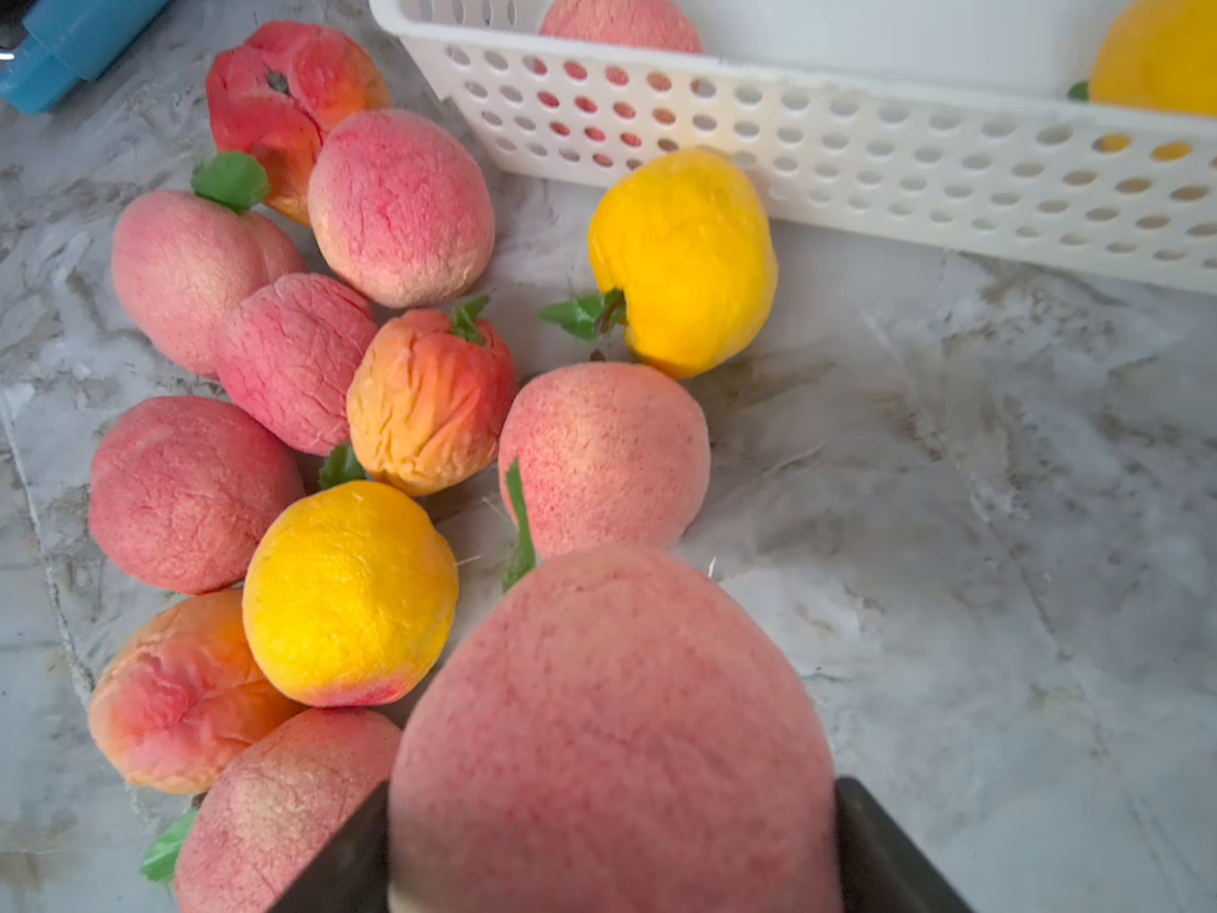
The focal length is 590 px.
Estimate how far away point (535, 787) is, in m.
0.076
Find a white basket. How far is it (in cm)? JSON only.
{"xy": [985, 173], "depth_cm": 18.1}
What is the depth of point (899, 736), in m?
0.211
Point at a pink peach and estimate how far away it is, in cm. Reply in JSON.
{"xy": [196, 257], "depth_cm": 21.9}
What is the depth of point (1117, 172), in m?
0.166
